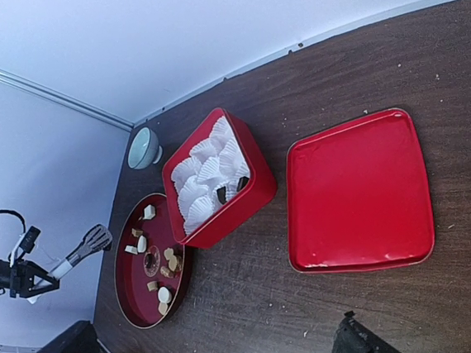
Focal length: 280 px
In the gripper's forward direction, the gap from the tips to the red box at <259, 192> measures 29.1 cm.
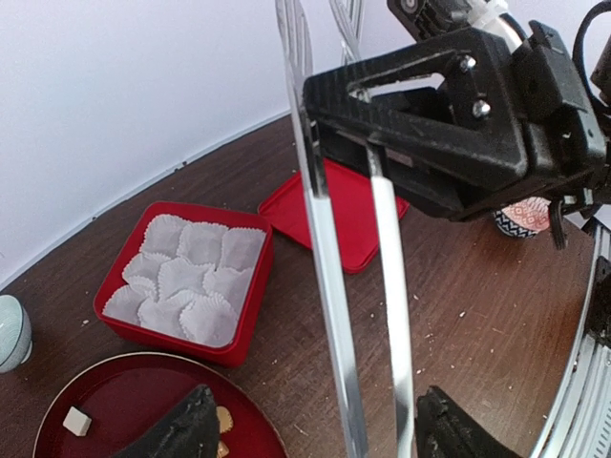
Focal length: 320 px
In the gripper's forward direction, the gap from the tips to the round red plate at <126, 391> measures 13.4 cm.
